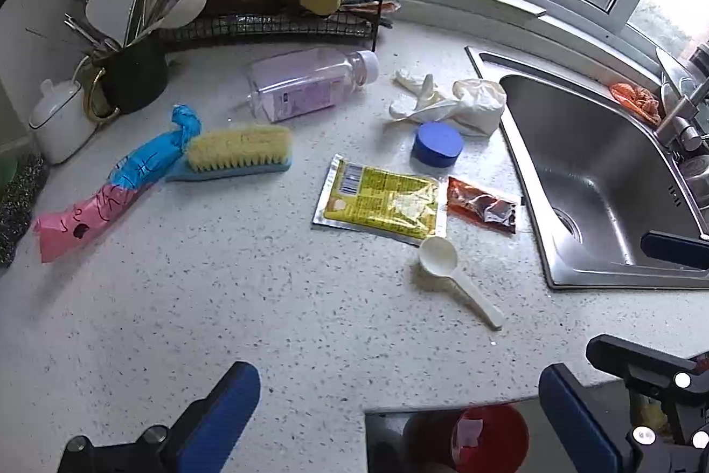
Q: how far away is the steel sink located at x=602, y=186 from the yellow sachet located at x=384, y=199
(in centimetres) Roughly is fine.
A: 60
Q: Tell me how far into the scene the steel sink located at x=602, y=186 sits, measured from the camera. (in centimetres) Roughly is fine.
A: 62
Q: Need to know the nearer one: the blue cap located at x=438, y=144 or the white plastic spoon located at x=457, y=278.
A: white plastic spoon
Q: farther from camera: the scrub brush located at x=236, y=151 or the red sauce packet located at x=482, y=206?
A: red sauce packet
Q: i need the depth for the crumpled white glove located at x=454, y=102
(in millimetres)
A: 303
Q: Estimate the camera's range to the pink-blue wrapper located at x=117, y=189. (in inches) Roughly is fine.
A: 8
